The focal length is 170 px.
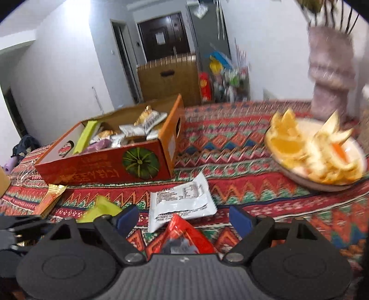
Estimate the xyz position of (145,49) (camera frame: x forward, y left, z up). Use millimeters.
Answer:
(3638, 1041, 3059)

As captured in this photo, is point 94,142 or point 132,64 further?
point 132,64

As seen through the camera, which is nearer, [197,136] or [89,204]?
[89,204]

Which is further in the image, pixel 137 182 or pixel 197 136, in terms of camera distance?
pixel 197 136

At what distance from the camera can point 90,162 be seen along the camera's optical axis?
24.3cm

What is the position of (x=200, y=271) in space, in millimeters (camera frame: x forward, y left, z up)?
(49, -5, -34)

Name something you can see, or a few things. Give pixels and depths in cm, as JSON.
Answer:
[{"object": "white pouch", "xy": [182, 203], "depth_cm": 19.2}, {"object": "red cardboard box", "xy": [104, 166], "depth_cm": 24.5}, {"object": "glossy red packet", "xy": [187, 235], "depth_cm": 13.7}, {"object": "worktop", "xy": [242, 147], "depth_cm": 28.0}]

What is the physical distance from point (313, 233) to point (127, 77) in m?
3.699

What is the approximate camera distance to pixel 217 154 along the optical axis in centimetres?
28.1

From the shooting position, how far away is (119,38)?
2.649 metres

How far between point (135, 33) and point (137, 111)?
4427 millimetres

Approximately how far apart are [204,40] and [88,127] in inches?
103.03

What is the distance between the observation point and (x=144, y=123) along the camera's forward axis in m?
0.376

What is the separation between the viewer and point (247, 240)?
0.221 feet

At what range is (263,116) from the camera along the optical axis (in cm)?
36.4

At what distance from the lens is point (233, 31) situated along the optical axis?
5.242 feet

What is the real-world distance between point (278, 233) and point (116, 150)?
21.4cm

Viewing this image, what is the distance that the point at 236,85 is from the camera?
1549mm
